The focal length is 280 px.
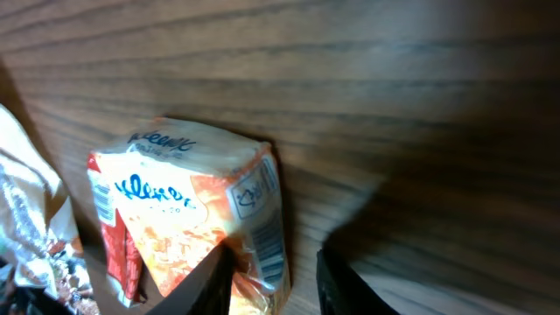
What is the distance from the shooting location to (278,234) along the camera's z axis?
92 mm

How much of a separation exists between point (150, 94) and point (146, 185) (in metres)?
0.034

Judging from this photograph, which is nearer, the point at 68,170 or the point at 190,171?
the point at 190,171

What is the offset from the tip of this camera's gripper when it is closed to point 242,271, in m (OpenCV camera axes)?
(-0.011, 0.001, -0.006)

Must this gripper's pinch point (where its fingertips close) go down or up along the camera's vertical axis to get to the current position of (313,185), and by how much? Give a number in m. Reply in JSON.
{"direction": "up", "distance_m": 0.026}

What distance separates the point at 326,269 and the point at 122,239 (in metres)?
0.124

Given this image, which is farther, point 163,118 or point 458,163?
point 163,118

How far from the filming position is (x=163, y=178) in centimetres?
8.3

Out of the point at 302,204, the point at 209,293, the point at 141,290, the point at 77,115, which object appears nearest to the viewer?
the point at 209,293

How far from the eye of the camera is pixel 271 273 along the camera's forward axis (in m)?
0.092

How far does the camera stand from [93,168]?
0.420 feet

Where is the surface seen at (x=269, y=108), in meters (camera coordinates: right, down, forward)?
(-0.002, -0.013, 0.079)

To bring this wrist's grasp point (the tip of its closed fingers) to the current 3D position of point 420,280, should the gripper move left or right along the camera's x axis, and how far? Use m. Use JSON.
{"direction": "right", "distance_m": 0.041}

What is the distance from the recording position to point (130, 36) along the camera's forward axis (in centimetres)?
9.3

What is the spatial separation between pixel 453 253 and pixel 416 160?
1.08 inches

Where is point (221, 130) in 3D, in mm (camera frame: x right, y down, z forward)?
(-18, -8, 91)

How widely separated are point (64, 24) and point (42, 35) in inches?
0.80

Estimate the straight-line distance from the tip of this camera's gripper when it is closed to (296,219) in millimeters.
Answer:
15

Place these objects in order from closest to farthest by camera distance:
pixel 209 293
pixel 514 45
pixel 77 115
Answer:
pixel 514 45, pixel 209 293, pixel 77 115

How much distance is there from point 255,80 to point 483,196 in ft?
0.199

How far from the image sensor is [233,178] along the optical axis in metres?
0.075

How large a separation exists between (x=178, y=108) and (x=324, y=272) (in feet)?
0.233

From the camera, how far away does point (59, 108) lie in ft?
0.467

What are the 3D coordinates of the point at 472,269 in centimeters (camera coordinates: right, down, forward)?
(4.9, 2.9, 7.1)

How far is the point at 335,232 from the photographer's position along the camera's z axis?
8.8cm

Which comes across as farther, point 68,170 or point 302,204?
point 68,170

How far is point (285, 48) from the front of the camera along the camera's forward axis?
0.224 ft
